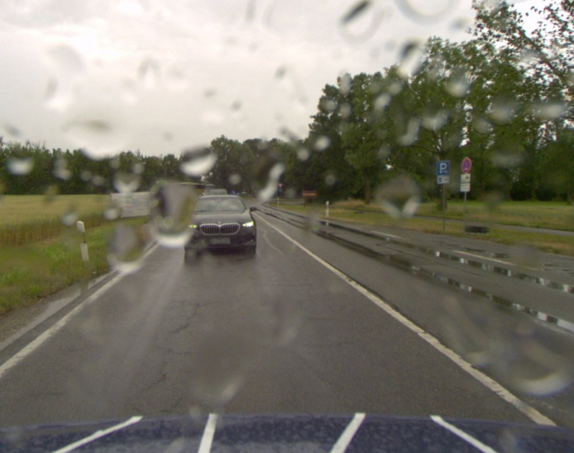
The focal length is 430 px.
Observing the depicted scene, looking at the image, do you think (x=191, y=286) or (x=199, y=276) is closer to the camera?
(x=191, y=286)

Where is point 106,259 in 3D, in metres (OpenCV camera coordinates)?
(-4.27, 0.78, 9.72)

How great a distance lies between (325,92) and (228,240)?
1498 inches

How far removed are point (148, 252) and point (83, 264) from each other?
136 inches

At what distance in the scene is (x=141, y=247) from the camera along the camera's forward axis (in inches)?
489

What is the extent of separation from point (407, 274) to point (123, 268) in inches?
238

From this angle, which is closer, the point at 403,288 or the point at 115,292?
the point at 115,292

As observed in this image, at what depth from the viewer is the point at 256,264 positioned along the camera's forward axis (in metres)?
10.0

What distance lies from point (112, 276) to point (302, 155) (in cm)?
5108

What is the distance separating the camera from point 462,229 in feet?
71.0

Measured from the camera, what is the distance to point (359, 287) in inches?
304

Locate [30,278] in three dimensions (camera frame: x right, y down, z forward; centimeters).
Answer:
(-473, 96, 739)

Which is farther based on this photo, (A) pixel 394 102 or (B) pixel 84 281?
(A) pixel 394 102

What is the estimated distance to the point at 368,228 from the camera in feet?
68.0

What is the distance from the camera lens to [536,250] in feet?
48.1

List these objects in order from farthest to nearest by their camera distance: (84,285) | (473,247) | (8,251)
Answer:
(473,247), (8,251), (84,285)

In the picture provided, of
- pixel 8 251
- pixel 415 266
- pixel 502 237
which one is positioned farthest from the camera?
pixel 502 237

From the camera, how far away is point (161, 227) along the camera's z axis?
68.7 feet

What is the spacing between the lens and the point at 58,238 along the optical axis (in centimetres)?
1691

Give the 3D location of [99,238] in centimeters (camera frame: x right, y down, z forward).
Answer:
(-665, 41, 1441)

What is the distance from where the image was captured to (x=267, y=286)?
7.79 m

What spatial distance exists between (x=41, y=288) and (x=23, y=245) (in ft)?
30.6

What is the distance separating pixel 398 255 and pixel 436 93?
24.5m
